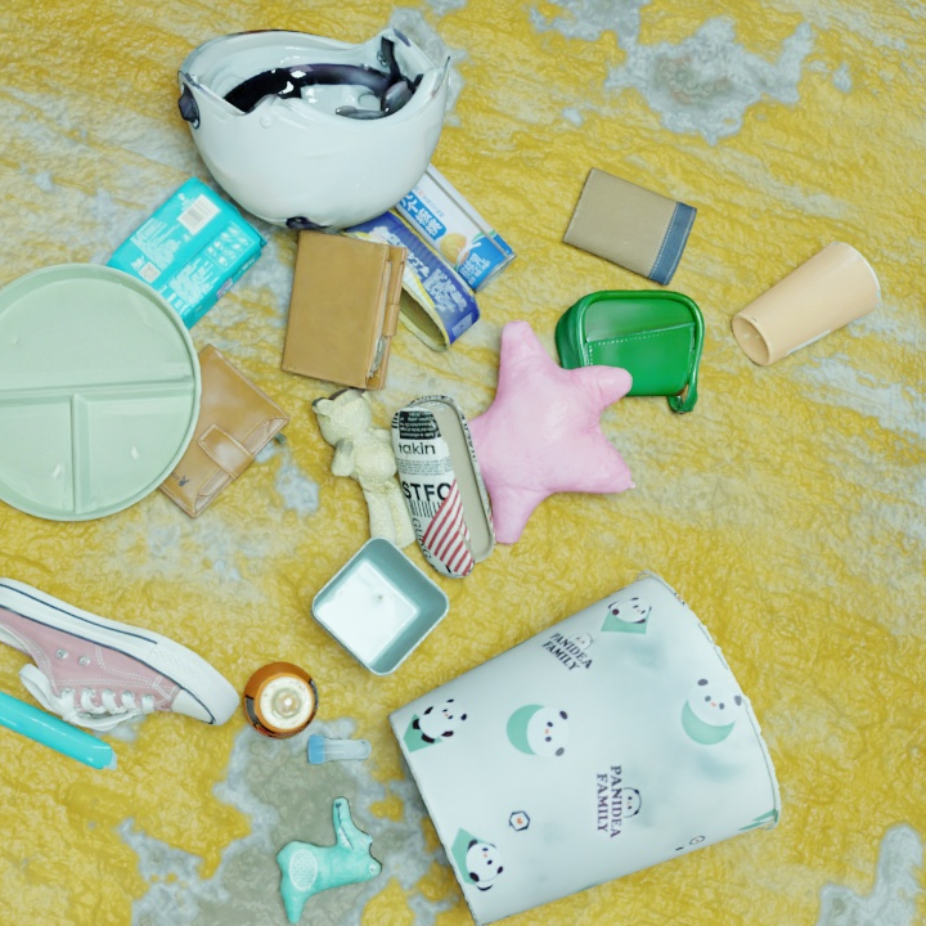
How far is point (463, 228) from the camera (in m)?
1.097
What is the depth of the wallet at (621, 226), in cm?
115.6
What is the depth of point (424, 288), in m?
1.075
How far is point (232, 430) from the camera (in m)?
1.058
